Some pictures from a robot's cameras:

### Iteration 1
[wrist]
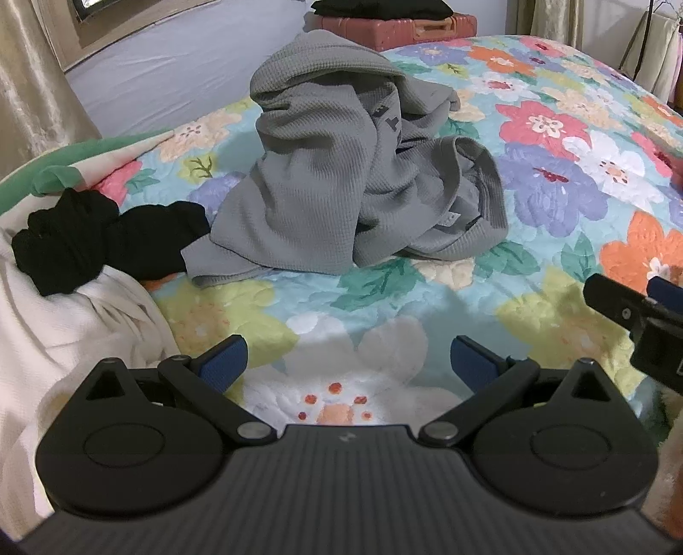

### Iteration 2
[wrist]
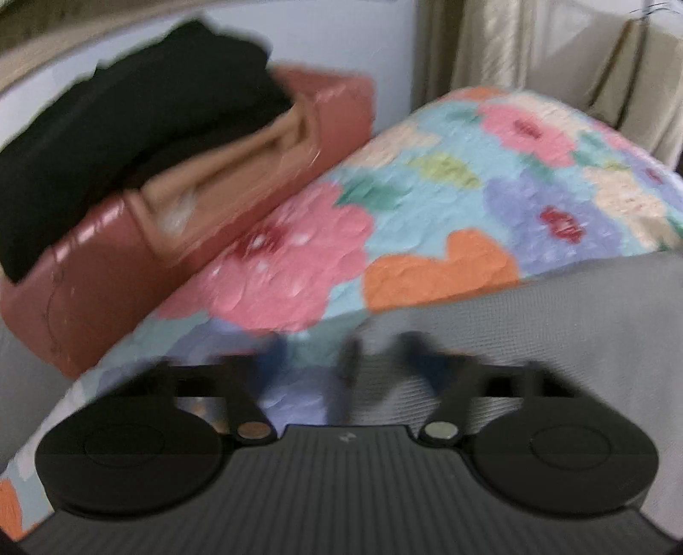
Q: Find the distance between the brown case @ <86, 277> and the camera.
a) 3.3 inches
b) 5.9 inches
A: b
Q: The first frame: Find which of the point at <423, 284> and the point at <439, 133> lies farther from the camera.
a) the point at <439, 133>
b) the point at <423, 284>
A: a
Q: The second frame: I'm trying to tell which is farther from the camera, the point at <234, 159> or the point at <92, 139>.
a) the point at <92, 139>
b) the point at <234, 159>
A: b
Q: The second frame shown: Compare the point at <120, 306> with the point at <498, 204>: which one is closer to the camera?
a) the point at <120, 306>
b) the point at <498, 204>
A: a
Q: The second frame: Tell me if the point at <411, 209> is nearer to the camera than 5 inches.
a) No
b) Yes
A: a
